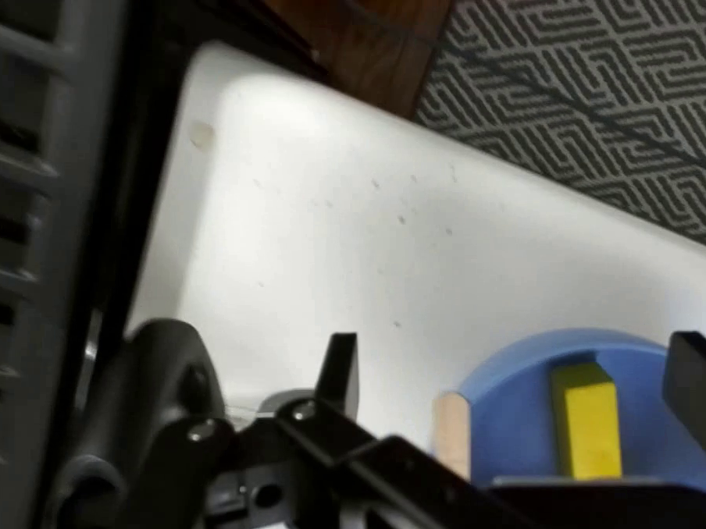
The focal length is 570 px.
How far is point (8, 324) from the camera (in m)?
0.309
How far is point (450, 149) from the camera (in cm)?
29.5
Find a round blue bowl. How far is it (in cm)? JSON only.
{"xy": [566, 342], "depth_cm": 30.8}
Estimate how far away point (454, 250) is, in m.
0.305
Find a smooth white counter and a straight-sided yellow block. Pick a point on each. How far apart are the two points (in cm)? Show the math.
Smooth white counter: pixel (387, 234), depth ≈ 30.1 cm
Straight-sided yellow block: pixel (593, 431), depth ≈ 30.8 cm
Difference in the image plane ≈ 15.3 cm
Depth difference = 30.8 − 30.1 = 0.7 cm
Distance = √(difference in the image plane² + depth difference²) = √(15.3² + 0.7²) = 15.3 cm
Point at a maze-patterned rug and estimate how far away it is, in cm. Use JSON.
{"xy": [652, 117], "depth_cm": 119.4}
